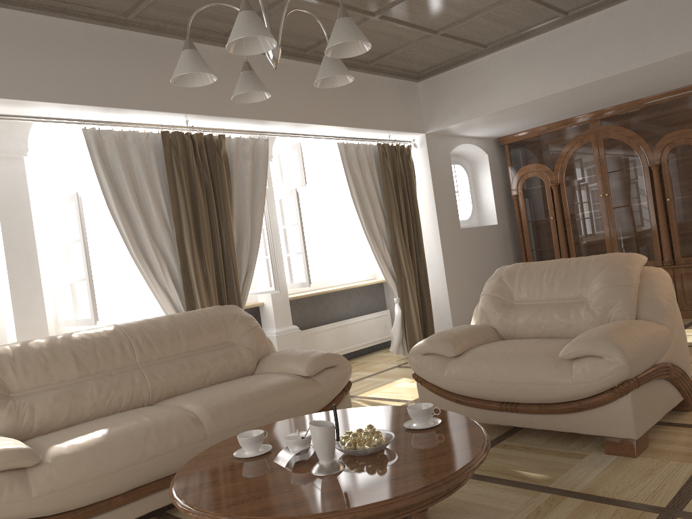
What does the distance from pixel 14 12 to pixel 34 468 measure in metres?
2.73

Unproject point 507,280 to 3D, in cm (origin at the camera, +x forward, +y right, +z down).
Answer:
(381, 103, 14)

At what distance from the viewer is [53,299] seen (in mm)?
4567

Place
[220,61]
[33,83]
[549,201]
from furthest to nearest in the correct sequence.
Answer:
[549,201] → [220,61] → [33,83]

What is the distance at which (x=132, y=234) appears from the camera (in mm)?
4181

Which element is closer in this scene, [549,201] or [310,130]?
[310,130]

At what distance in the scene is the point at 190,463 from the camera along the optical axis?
229 centimetres

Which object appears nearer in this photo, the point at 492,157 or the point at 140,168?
the point at 140,168

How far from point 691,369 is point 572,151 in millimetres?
3327

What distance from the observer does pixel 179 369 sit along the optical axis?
340cm

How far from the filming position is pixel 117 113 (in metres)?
4.12

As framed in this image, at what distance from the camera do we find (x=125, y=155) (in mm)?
4219

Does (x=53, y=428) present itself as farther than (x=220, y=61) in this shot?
No

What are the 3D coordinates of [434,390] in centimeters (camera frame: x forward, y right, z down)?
(349, 51, 77)

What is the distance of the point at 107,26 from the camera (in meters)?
4.01

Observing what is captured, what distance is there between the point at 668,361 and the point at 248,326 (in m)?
2.41

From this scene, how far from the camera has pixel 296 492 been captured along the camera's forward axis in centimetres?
185

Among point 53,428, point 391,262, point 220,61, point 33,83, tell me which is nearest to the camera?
point 53,428

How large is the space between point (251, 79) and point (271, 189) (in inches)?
123

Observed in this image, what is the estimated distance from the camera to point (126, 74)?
13.4 ft

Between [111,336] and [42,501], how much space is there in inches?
44.0

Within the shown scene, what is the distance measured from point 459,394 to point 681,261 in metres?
3.98

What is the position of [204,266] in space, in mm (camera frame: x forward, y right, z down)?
(4439, -1049, 53)
